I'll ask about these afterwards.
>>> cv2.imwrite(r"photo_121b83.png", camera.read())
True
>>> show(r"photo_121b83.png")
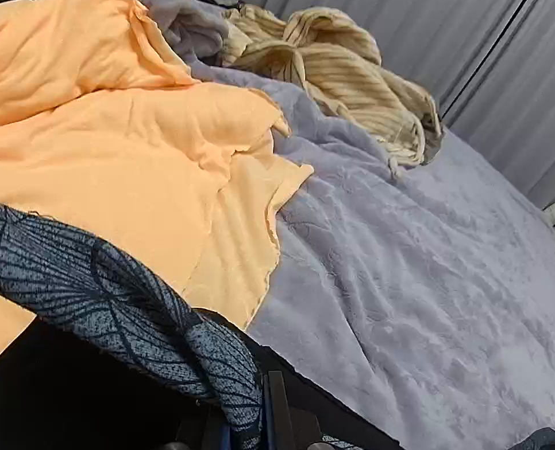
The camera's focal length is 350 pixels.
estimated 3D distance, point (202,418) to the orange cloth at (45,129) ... 403 mm
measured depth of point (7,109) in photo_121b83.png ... 311 mm
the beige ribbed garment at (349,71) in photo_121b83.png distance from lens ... 758 mm
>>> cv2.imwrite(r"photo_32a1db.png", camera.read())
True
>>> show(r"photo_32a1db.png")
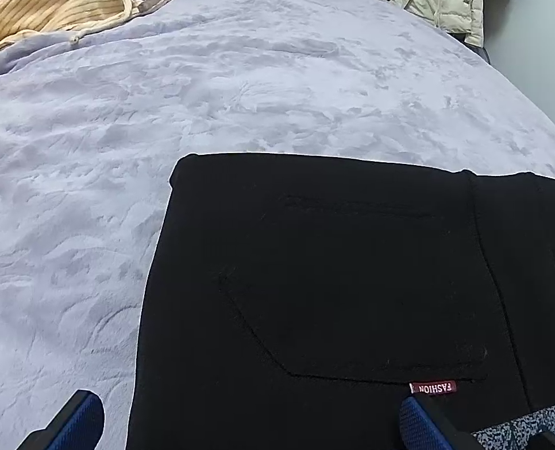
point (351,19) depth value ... 733 mm
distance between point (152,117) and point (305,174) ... 202 mm
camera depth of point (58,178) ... 257 mm
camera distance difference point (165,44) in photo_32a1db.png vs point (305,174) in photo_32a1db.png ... 272 mm
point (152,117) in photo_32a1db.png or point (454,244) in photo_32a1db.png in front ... point (454,244) in photo_32a1db.png
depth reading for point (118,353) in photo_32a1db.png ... 158 mm
